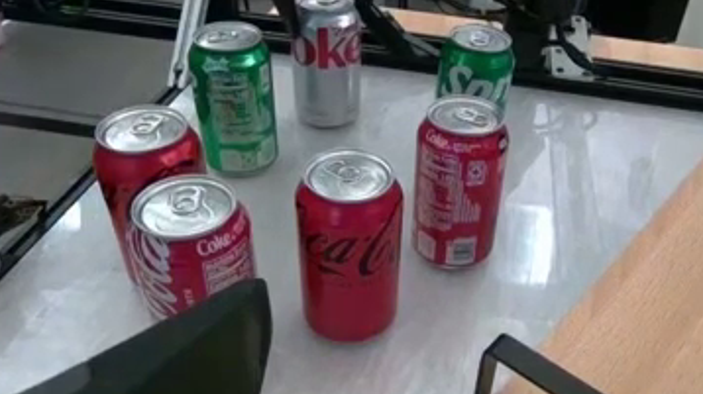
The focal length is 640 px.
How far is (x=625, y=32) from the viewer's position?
2.685m

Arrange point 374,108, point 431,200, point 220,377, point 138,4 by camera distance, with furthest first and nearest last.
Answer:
point 138,4 → point 374,108 → point 431,200 → point 220,377

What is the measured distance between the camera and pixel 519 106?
0.693 meters

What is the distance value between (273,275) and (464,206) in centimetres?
15.2

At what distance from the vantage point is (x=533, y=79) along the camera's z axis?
0.727m

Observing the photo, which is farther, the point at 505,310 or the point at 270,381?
the point at 505,310

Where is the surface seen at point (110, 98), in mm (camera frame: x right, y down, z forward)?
(-855, -354, 2440)

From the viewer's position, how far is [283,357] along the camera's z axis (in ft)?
1.396

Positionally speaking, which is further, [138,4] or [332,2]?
[138,4]

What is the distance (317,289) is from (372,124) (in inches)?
11.39

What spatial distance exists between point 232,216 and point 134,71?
2449 mm

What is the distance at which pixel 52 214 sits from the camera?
21.33 inches

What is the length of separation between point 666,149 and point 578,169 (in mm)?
114

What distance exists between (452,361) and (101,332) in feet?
0.769

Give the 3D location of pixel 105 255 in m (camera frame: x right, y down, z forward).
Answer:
(-0.182, 0.045, 0.506)

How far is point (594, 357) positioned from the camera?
23.7 centimetres

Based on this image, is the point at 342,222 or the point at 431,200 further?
the point at 431,200

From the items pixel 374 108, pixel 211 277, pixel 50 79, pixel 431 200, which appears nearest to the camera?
pixel 211 277

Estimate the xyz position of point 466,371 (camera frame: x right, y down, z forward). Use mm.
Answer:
(76, 116, 412)

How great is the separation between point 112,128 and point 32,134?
6.664 feet

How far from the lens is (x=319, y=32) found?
0.589 metres

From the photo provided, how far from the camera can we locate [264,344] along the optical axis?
0.349 ft

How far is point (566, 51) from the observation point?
0.742 metres
